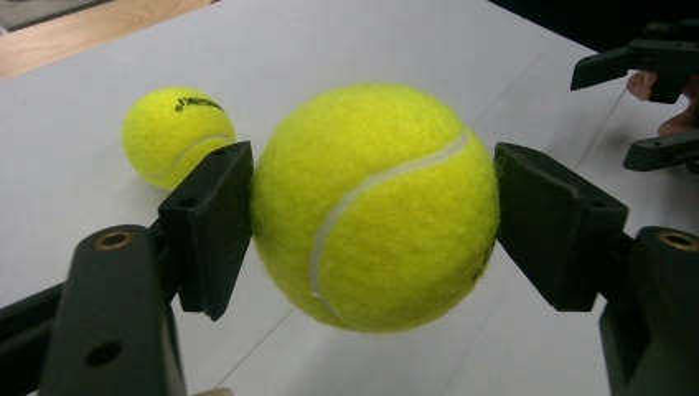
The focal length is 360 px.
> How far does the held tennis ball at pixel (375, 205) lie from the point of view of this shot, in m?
0.079
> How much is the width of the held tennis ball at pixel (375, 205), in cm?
6.5
